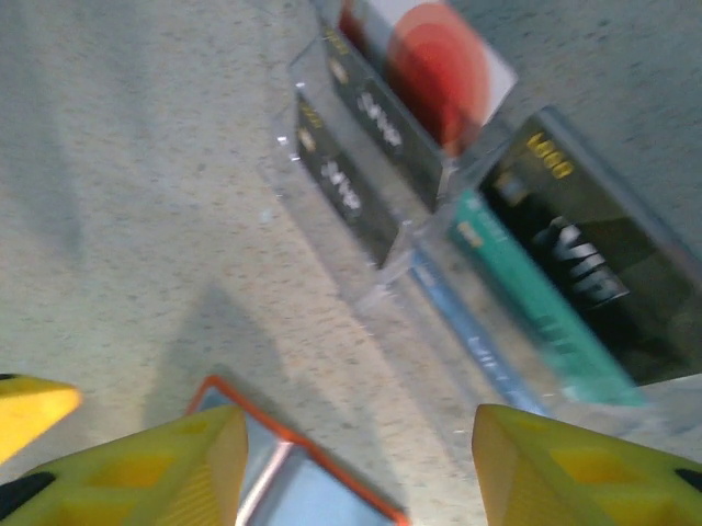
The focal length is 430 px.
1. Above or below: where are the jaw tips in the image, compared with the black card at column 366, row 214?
below
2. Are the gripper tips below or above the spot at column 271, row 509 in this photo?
above
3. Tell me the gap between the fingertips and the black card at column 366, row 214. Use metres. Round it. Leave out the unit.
0.12
